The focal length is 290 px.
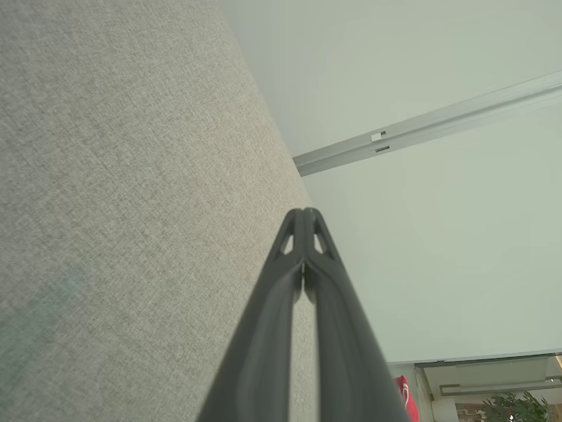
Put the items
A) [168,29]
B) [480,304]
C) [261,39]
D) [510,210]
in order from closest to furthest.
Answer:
[168,29], [261,39], [510,210], [480,304]

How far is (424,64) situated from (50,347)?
2.272ft

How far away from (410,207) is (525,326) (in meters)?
0.665

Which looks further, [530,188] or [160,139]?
[530,188]

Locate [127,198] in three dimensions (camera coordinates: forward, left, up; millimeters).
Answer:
(162, 85, 7)

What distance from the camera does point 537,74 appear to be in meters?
0.514

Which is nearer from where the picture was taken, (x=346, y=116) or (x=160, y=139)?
(x=160, y=139)

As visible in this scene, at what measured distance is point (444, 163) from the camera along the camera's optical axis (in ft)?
2.233

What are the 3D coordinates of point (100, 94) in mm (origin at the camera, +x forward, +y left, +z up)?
(159, 100, 65)

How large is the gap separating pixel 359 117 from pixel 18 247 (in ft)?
2.191

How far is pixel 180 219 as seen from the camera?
0.192 metres

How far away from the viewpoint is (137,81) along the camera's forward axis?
18.4 centimetres

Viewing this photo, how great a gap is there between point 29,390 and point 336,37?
674 mm

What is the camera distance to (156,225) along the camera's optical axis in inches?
6.90

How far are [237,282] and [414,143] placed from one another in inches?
23.82

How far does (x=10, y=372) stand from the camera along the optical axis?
10.8 centimetres

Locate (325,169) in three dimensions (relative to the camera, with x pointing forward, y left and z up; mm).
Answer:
(782, -125, 118)

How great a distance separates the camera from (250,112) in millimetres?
326

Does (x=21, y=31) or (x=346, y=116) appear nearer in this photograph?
(x=21, y=31)

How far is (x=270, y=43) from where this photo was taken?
0.617 meters

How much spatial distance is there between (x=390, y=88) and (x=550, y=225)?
576 mm

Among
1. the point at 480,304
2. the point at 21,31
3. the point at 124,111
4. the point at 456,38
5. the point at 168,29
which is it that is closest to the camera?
the point at 21,31

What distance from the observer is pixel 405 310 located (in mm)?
1045
